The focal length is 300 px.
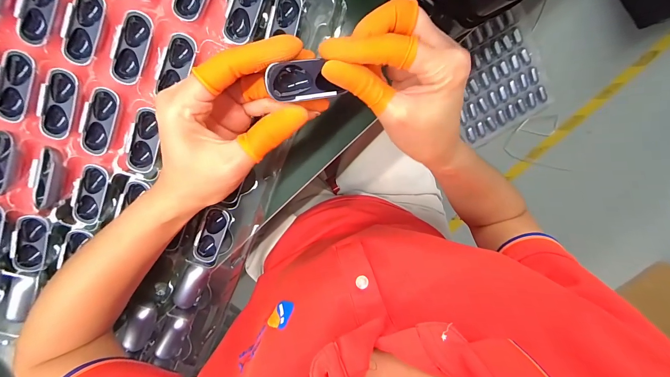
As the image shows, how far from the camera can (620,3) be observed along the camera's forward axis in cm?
103.0

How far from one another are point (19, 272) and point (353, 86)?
1.215 feet

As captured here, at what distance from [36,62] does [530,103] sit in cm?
120.6

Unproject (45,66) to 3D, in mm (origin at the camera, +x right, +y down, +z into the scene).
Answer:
(-247, -104, 258)

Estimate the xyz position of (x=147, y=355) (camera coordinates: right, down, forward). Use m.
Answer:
(-0.208, 0.186, 0.336)

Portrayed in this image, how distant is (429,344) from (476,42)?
1.044 m

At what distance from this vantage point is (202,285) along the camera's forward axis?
1.070 ft

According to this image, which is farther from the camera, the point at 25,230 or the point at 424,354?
the point at 25,230

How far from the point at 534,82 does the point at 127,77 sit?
1161 mm

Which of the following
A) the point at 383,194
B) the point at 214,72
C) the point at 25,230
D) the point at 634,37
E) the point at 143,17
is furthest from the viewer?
the point at 634,37

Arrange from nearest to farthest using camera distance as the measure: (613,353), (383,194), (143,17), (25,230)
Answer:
(613,353), (143,17), (25,230), (383,194)

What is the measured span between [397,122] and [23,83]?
1.050ft

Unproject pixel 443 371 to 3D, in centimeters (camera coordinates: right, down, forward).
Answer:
(6.9, 11.7, 19.4)

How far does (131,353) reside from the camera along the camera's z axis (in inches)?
13.13

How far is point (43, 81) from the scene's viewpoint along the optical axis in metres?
0.258

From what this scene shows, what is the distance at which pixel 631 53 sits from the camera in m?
1.111

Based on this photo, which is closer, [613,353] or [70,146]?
[613,353]

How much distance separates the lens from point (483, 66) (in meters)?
0.986

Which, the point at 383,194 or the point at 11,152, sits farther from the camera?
the point at 383,194

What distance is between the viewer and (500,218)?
34.8 centimetres

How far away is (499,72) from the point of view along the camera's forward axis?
1.002 meters

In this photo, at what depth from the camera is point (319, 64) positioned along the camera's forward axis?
0.182 m

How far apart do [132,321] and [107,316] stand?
0.066 m
